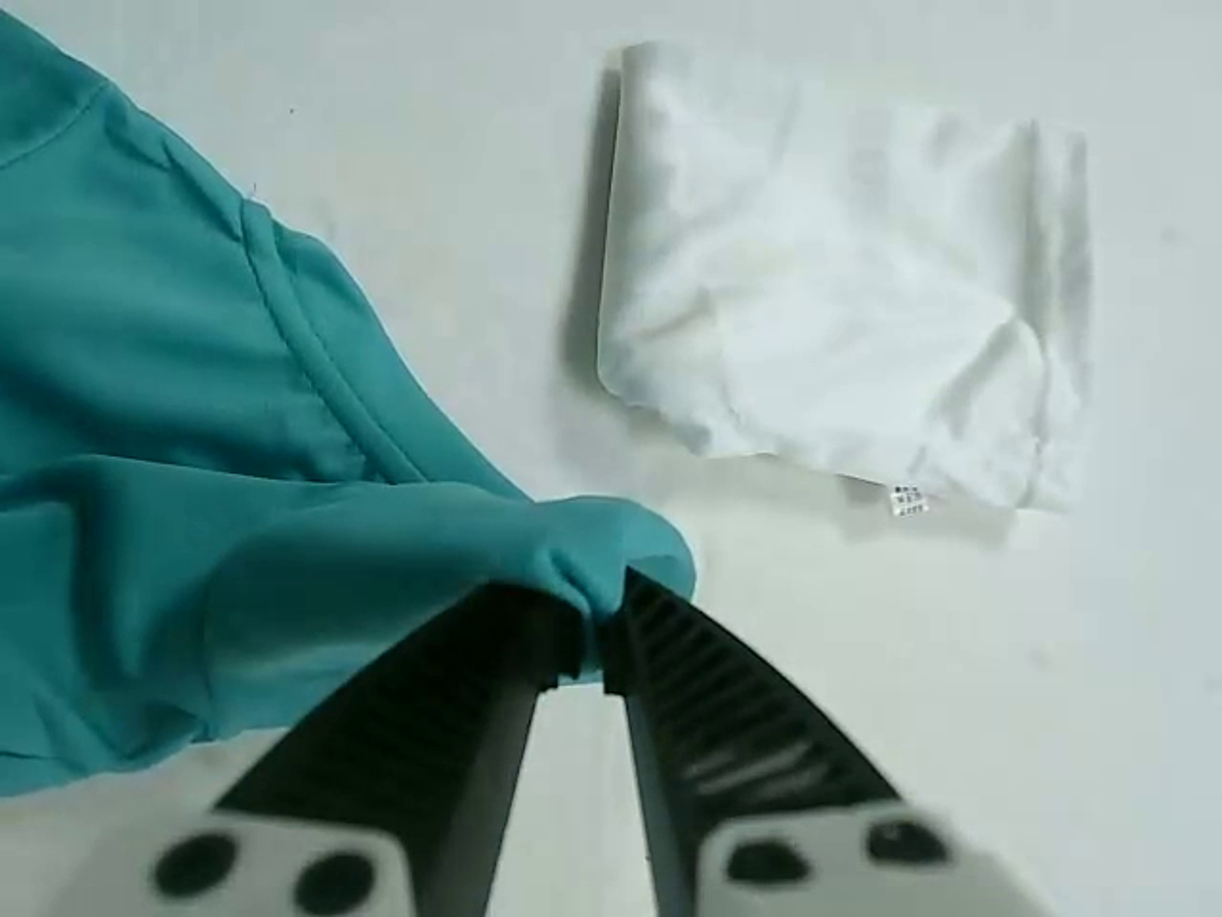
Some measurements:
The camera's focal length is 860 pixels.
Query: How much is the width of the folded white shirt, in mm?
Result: My estimate is 155 mm.
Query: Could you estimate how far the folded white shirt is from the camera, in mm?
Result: It's 252 mm away.
